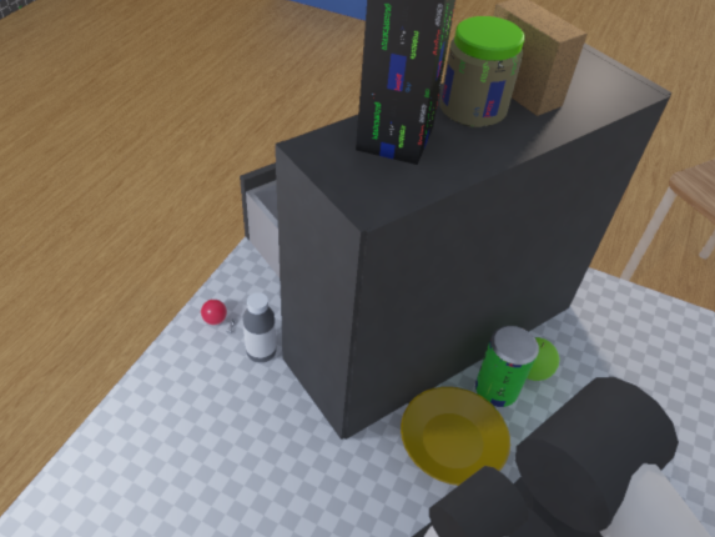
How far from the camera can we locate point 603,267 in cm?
220.8

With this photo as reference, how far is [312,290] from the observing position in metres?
0.80

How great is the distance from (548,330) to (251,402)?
0.50m

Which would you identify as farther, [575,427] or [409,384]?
[409,384]

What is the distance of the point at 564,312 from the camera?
1134 mm

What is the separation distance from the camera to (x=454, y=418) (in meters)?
0.97

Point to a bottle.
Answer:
[260,329]

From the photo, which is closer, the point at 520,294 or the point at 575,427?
the point at 575,427

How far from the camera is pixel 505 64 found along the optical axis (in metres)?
0.71

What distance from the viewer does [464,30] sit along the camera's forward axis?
71.5cm

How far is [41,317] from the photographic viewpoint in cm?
191.7

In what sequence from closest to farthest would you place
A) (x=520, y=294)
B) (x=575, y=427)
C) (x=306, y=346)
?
(x=575, y=427) < (x=306, y=346) < (x=520, y=294)

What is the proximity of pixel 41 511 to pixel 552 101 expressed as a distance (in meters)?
0.83

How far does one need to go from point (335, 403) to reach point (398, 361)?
0.11 meters

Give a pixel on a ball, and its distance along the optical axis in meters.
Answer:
(214, 311), 1.037 meters

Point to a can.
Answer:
[505,365]

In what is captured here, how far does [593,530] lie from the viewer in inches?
25.42

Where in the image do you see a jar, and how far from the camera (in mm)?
(481, 70), 708 mm

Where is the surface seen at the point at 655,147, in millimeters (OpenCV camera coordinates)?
(1184, -479, 2680)

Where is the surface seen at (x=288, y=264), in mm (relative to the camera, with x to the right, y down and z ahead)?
(-88, -5, 838)

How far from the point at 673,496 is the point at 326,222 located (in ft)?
1.39
